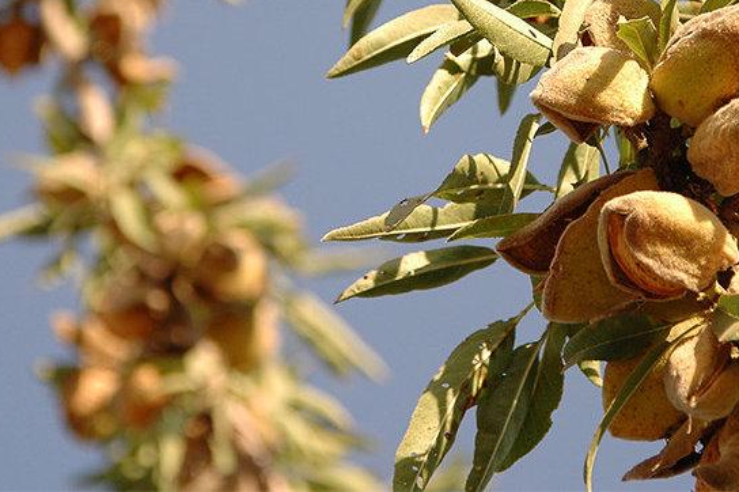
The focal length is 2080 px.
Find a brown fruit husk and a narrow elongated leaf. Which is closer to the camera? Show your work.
Brown fruit husk: at (584, 264), depth: about 48.9 cm
Narrow elongated leaf: at (420, 271), depth: about 55.8 cm
Depths: 48.9 < 55.8
Closer to the camera: brown fruit husk
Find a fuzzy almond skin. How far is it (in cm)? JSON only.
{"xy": [663, 243], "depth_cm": 47.0}
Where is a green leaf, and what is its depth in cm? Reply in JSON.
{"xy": [412, 224], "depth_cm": 53.5}
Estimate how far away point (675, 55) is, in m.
0.487
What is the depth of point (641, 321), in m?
0.505
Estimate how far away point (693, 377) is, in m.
0.474
